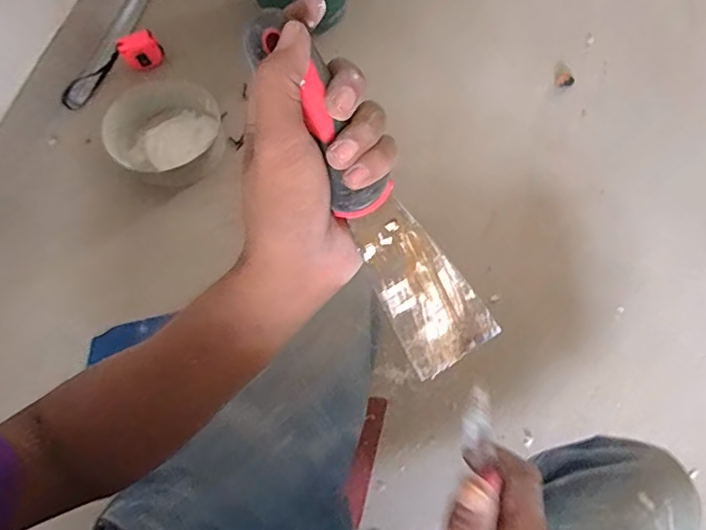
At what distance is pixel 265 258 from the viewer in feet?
0.847

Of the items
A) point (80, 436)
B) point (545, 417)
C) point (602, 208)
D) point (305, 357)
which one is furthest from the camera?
point (602, 208)

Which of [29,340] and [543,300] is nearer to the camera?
[543,300]

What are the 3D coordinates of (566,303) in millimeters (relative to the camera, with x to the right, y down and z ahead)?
(349, 60, 836)

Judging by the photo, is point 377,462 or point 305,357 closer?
point 305,357

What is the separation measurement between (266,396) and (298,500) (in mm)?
113

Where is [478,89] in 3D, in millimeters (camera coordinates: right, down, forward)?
(245, -339, 979)

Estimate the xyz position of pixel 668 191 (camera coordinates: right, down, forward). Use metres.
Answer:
(0.553, -0.128, 0.870)

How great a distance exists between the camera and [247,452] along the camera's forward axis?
55.6cm

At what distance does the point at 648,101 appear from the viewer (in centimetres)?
92.6

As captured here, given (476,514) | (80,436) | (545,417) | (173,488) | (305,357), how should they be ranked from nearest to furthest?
1. (476,514)
2. (80,436)
3. (173,488)
4. (305,357)
5. (545,417)

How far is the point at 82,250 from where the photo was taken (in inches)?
36.63

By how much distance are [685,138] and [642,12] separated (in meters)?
0.293

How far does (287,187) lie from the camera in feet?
0.798

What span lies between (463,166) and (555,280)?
10.07 inches

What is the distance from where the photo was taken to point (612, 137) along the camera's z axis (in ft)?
2.983

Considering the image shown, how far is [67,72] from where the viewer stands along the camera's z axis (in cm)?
98.5

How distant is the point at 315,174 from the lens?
0.247 m

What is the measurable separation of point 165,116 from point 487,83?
607 millimetres

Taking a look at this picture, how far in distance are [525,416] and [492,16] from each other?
77.5 cm

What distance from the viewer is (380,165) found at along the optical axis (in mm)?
261

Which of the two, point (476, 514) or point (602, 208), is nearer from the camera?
point (476, 514)

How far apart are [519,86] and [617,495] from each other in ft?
2.424
